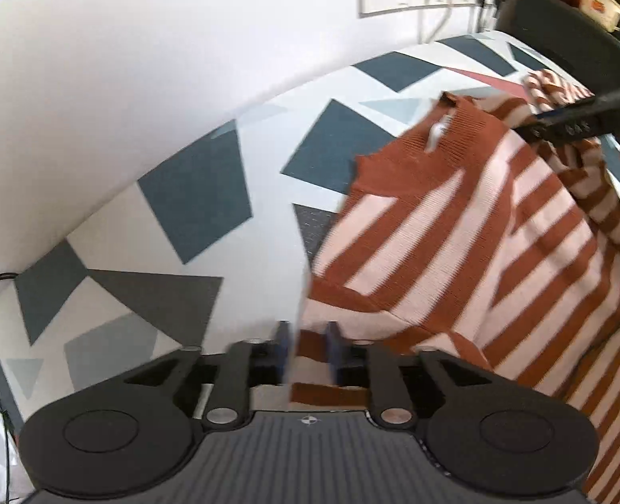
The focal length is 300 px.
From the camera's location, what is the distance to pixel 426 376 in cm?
7.8

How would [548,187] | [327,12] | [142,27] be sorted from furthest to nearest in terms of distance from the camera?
1. [327,12]
2. [548,187]
3. [142,27]

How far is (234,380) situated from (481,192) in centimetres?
20.1

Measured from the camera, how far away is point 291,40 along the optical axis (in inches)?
9.50

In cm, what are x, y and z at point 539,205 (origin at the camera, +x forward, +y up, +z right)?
(17.9, 3.7, 17.8)

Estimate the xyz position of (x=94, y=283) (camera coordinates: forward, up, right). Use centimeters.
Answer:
(19.8, -2.5, -17.7)

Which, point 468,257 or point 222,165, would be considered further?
point 222,165

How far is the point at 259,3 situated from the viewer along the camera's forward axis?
19.1 cm

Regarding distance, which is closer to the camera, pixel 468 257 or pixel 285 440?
pixel 285 440

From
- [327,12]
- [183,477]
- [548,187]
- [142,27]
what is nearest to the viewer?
[183,477]

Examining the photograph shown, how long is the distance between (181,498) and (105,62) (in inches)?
10.13

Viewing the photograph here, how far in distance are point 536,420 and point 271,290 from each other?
0.16m

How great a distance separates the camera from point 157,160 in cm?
24.9

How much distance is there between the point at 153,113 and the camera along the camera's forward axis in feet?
0.70

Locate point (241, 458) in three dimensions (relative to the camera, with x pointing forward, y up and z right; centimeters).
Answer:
(4.6, -3.9, -1.3)

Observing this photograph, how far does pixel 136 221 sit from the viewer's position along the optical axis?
22.1cm

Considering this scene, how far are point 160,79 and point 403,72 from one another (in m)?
0.26

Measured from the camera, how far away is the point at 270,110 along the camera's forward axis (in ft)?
0.88

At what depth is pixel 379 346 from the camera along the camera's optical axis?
9.8cm

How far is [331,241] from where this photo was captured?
191mm

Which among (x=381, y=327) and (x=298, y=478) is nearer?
(x=298, y=478)

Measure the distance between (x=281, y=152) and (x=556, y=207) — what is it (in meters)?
0.23

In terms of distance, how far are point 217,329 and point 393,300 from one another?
0.356 ft
